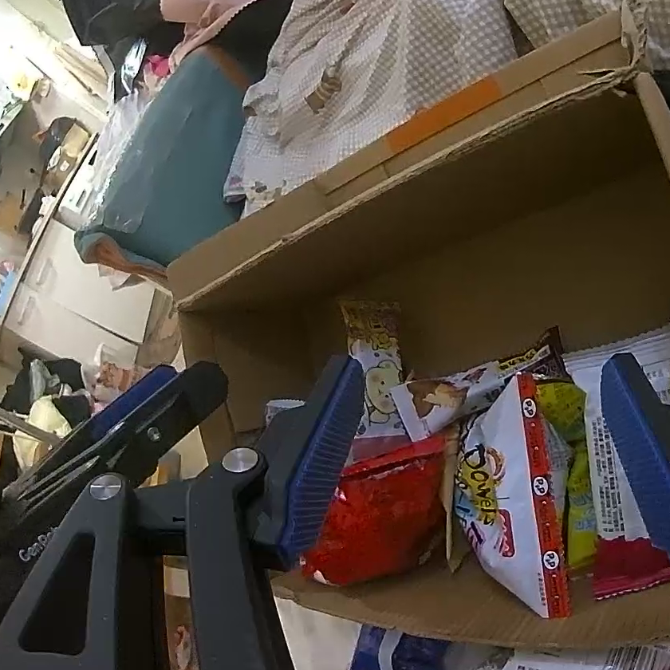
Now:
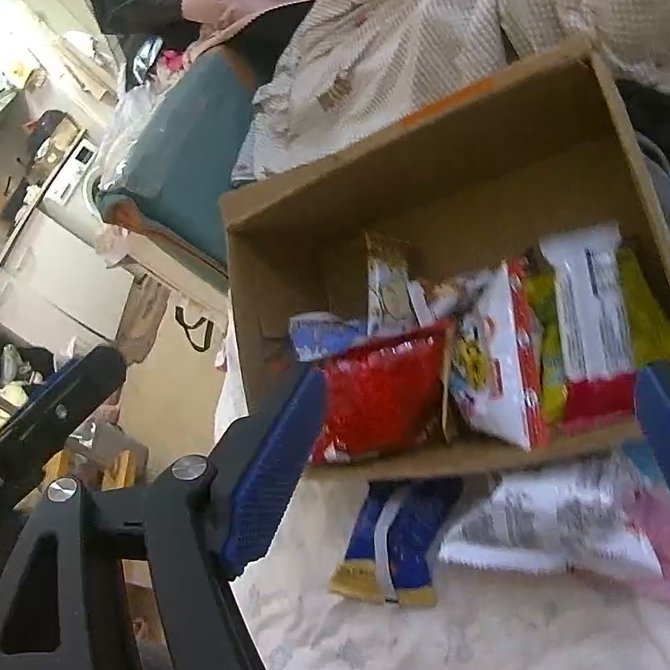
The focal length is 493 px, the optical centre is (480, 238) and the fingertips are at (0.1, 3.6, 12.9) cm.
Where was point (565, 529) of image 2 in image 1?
out of view
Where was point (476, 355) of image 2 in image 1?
[483, 483]
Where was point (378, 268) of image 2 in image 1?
[360, 350]
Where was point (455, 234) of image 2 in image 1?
[457, 300]
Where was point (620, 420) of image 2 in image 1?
[660, 586]
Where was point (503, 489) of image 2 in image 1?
[515, 664]
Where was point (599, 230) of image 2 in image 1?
[649, 338]
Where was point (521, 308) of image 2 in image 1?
[537, 442]
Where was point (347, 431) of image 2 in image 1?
[333, 564]
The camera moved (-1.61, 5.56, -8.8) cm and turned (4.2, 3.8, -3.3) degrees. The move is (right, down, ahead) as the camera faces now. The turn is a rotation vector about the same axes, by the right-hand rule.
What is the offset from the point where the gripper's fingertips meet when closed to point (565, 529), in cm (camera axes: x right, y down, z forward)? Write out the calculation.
Same point in image 1: out of view, so can't triangulate
Depth by eye ≈ 19.4 cm
Right of the camera ≈ 3.9 cm
Down from the camera ≈ 13.3 cm
From the fingertips = (right, down, depth) − fingertips = (3.9, 13.3, 19.4) − (0.1, 3.6, 12.9) = (3.8, 9.7, 6.5) cm
If I closed now, would that point be between the fingertips? no
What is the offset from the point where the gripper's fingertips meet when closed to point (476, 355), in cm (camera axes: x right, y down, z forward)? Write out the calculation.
Same point in image 1: (483, 483)
Lens distortion: too large to triangulate
Depth by eye ≈ 28.3 cm
Right of the camera ≈ -0.2 cm
Down from the camera ≈ 6.9 cm
From the fingertips = (right, down, depth) − fingertips = (-0.2, 6.9, 28.3) − (0.1, 3.6, 12.9) = (-0.3, 3.3, 15.4) cm
If I closed now, would that point be between the fingertips? no
